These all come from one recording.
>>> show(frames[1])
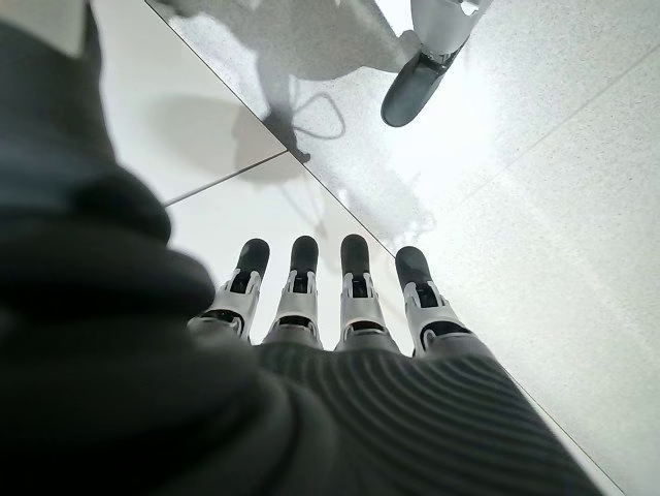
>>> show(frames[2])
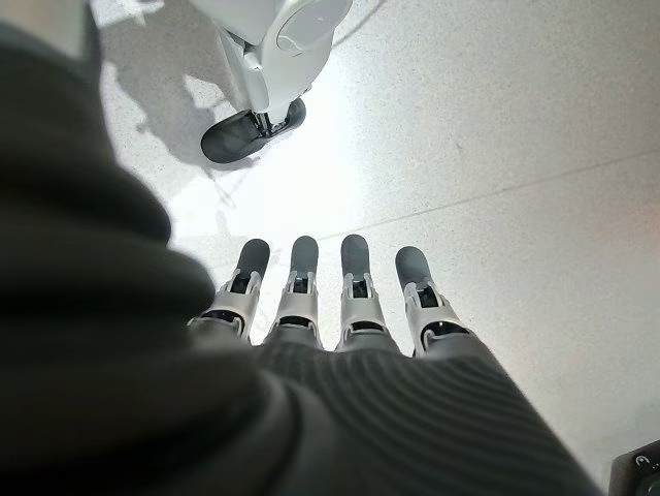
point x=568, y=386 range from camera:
711mm.
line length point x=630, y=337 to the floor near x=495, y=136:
594mm.
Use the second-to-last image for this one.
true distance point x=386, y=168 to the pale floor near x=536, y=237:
313mm.
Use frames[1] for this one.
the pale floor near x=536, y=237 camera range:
577mm.
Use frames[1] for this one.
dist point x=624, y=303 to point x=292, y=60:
778mm.
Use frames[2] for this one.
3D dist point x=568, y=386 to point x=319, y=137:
806mm.
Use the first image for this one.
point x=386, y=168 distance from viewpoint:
579mm.
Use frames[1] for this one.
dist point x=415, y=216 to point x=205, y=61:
490mm.
